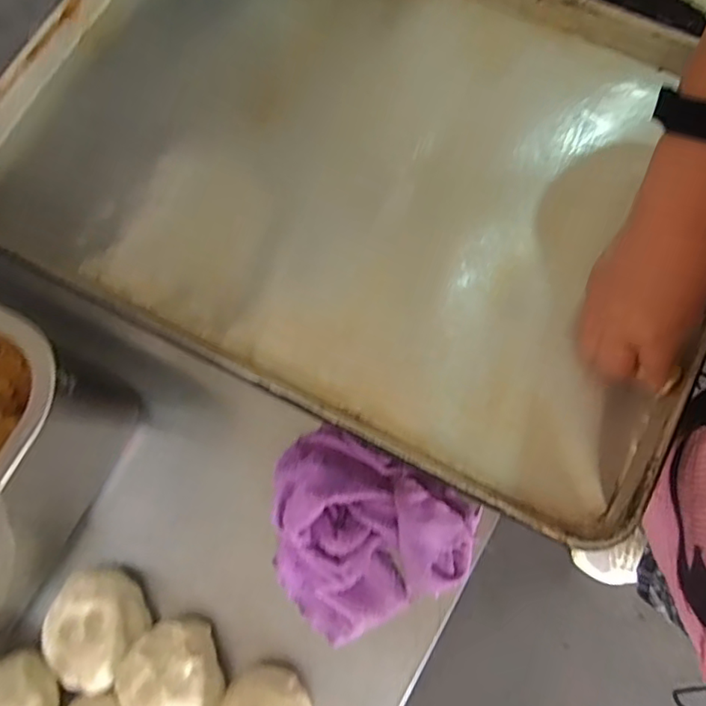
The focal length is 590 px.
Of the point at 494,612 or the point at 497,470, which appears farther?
the point at 494,612

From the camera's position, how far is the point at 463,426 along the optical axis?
421mm

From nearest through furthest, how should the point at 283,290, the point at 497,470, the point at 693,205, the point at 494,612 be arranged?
the point at 693,205 → the point at 497,470 → the point at 283,290 → the point at 494,612

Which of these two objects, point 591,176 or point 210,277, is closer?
point 591,176

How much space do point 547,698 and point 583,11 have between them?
47.91 inches

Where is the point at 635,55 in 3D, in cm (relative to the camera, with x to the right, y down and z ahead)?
(24.2, -25.6, 45.7)

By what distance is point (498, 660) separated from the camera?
120.2cm

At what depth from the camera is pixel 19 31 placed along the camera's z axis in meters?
0.667

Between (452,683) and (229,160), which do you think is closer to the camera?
(229,160)

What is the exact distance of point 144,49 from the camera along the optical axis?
53.4 cm

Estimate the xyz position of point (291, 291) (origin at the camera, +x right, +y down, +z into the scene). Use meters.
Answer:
(-0.045, -0.050, 0.473)

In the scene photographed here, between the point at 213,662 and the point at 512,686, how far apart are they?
0.948m

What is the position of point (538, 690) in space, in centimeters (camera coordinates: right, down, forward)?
(37.6, 66.7, 116.9)

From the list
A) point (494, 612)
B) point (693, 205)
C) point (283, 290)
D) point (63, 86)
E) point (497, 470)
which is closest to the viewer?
point (693, 205)

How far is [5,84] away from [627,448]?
1.901 feet

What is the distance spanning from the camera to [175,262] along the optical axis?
0.494m

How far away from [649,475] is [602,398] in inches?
2.51

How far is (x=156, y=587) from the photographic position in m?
0.511

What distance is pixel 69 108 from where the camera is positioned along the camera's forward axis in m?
0.543

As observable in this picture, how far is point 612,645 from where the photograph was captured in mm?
1131

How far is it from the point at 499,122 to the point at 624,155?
109 mm

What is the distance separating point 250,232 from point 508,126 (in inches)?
9.19

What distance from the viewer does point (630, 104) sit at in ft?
1.469
